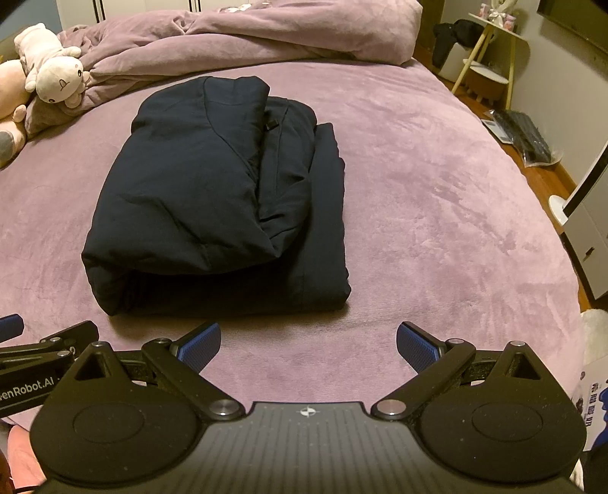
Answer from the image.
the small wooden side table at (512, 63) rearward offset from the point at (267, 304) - 37.7 in
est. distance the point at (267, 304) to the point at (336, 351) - 3.0 in
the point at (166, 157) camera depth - 9.2 in
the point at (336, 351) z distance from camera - 9.6 in
